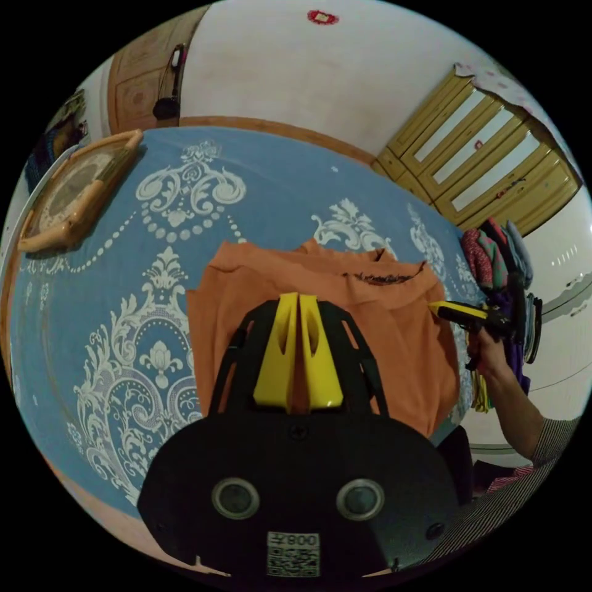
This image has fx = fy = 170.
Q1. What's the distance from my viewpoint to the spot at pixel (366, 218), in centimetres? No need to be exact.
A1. 47 cm

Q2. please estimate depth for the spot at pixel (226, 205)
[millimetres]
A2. 319 mm

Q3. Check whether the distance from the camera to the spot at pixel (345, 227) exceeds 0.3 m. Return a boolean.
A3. true

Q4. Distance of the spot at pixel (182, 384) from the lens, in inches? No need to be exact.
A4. 8 in

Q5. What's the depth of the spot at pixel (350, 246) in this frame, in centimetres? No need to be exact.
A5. 41 cm

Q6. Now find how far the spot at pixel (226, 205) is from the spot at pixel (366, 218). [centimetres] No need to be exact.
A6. 40 cm

